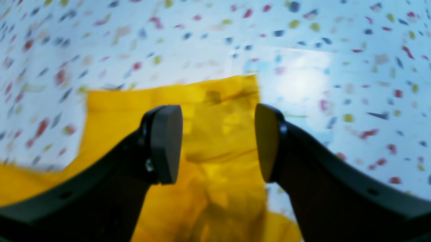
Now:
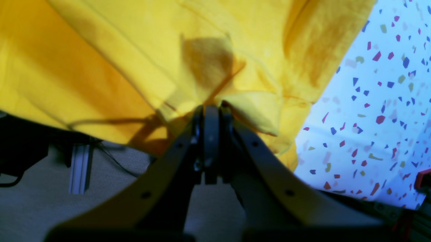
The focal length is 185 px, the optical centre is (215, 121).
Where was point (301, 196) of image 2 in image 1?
on the gripper
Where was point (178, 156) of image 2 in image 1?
on the gripper
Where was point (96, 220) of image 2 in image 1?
on the gripper
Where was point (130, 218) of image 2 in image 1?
on the gripper
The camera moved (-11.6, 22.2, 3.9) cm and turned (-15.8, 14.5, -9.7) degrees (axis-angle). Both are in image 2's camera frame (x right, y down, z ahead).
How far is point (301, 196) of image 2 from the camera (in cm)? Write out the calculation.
In image 1: it moves with the camera, so can't triangulate
Depth by eye ≈ 5.5 cm
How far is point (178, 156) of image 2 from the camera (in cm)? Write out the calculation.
In image 1: it moves with the camera, so can't triangulate
Depth by eye ≈ 7.7 cm
